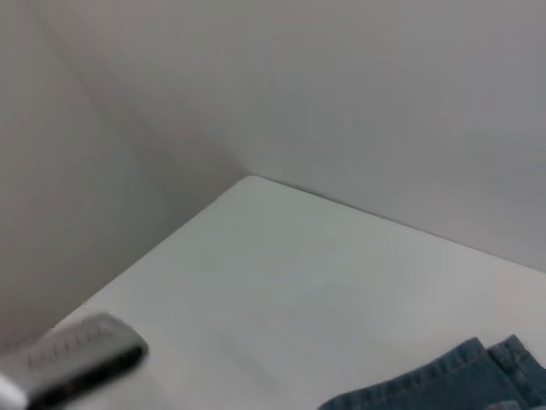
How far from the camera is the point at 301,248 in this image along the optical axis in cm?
70.8

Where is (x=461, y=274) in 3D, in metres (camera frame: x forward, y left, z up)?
(0.546, -0.191, -0.072)

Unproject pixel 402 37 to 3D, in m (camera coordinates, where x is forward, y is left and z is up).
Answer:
(0.421, -0.100, 0.137)

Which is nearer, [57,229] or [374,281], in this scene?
[374,281]

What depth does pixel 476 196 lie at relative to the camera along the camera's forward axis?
1.627ft

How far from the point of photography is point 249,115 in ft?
2.43

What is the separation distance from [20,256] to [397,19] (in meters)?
1.12

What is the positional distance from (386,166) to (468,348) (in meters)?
0.21

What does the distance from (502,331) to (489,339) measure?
1.4 cm

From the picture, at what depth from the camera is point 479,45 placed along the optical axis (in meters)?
0.37

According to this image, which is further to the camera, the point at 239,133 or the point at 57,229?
the point at 57,229

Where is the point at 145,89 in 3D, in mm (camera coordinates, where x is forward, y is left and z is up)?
(984, 253, 222)

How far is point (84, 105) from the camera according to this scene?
1239 millimetres

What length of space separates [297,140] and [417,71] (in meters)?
0.27

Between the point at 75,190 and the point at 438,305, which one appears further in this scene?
the point at 75,190

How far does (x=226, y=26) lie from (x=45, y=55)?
70.9 cm

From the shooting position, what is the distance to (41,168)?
1.21 metres

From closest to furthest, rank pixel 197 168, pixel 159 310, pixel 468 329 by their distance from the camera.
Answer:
pixel 468 329, pixel 159 310, pixel 197 168

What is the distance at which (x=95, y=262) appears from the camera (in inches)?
53.91

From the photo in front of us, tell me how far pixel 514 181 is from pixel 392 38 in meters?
0.16

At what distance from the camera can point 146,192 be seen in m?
1.43

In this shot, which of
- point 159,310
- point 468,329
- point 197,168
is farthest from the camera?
point 197,168

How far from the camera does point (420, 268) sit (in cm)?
57.9
